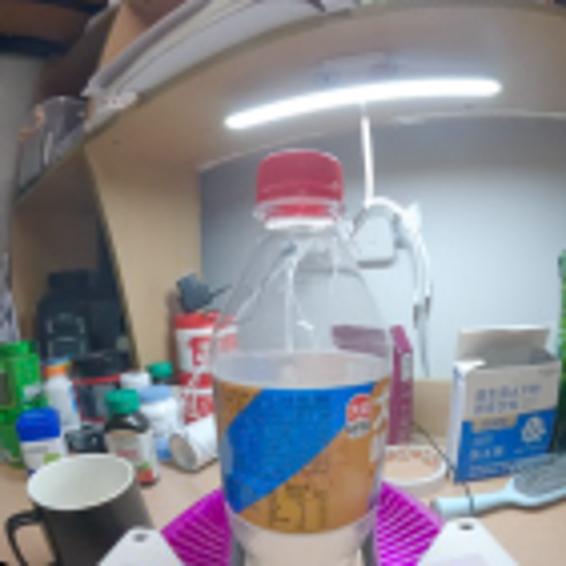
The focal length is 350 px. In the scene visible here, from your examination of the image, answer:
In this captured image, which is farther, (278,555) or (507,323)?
(507,323)

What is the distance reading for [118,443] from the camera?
32.7 centimetres

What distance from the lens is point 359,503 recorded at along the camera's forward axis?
84mm

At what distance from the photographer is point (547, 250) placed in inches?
18.67

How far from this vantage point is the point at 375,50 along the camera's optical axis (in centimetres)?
28.7

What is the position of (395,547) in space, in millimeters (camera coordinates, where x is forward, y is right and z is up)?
(76, 32, -75)

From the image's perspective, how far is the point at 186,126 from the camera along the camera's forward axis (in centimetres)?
46.5

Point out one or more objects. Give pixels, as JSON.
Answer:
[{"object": "clear glass-like cup", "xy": [411, 483]}]

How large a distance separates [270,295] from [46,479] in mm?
242

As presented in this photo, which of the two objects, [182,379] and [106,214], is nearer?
[106,214]

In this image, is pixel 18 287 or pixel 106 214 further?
pixel 18 287

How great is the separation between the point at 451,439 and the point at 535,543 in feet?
0.561

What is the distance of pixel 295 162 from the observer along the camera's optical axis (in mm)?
97

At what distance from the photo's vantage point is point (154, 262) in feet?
1.852

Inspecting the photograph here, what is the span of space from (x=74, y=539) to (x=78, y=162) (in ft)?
1.865

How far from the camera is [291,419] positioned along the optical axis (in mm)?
80

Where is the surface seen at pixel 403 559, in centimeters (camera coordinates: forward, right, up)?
(6.9, 3.2, -7.4)

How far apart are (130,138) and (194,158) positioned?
152 mm
